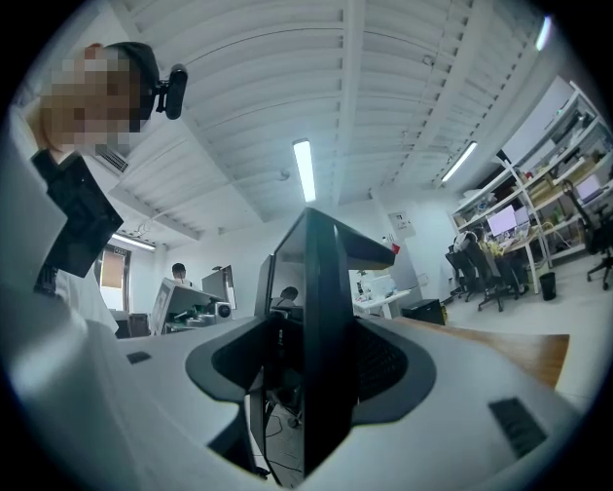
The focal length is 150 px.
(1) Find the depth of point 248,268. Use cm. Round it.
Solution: Looks like 282 cm.
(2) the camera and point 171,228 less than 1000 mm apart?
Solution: No
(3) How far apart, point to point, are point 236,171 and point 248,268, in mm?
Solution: About 1803 mm apart.
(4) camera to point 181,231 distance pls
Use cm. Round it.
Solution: 261 cm from the camera.
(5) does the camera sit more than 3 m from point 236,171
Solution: No
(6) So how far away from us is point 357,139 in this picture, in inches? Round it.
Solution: Depth: 69 in.
